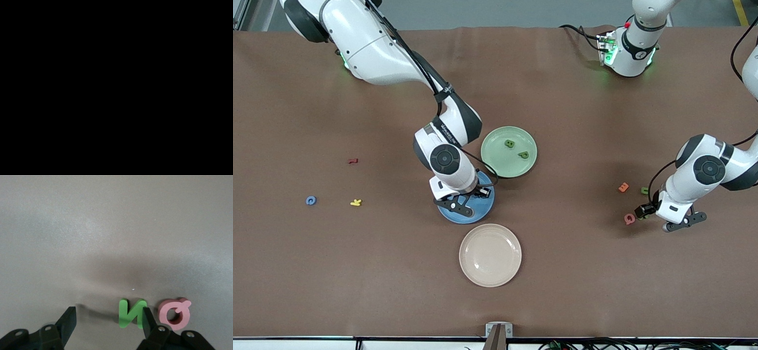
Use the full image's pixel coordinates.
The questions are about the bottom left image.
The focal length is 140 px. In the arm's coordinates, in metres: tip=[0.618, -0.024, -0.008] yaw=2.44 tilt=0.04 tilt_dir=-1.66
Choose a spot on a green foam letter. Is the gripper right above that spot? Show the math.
Green foam letter: at (131, 313)
Spot straight below the gripper: (108, 317)
Gap right in the image ≈ 0.026 m
Gap up in the image ≈ 0.009 m
Image right, in the arm's axes = (cos(yaw), sin(yaw)) = (cos(2.44), sin(2.44)) = (-0.764, 0.645)
Image up, in the arm's axes = (-sin(yaw), cos(yaw)) = (-0.645, -0.764)
Move = gap right × image right + gap up × image up = 0.026 × (-0.764, 0.645) + 0.009 × (-0.645, -0.764) = (-0.026, 0.010) m
Target = tip + move = (0.618, -0.024) + (-0.026, 0.010) = (0.592, -0.014) m
Distance to move = √((-0.026)² + 0.010²) = 0.028 m
Lined up (within 0.02 m)? 0.028 ≥ 0.02, so no
